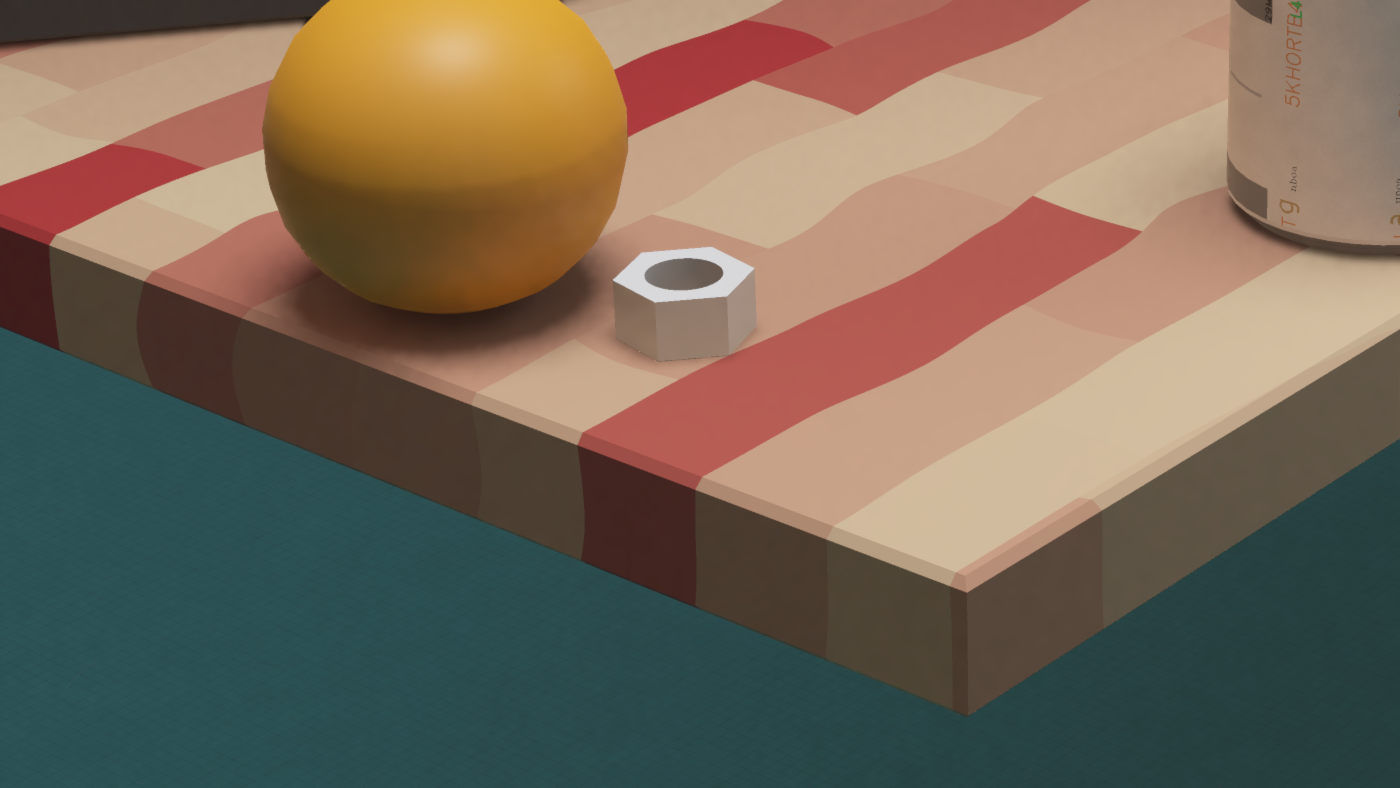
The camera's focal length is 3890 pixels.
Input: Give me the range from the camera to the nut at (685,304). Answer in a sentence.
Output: The camera is 79.3 centimeters from the nut at (685,304).
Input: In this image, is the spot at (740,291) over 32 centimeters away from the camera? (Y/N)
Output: Y
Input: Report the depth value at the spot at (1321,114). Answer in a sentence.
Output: Its depth is about 81.9 centimeters.
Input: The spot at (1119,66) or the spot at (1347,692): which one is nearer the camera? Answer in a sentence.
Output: The nearer one is the spot at (1119,66).
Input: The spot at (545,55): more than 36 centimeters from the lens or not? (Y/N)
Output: Y
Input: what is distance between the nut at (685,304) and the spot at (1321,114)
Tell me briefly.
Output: Straight line: 14.2 centimeters.
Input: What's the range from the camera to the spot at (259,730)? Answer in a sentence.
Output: I'd say 221.3 centimeters.
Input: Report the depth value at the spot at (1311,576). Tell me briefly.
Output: 232.8 centimeters.
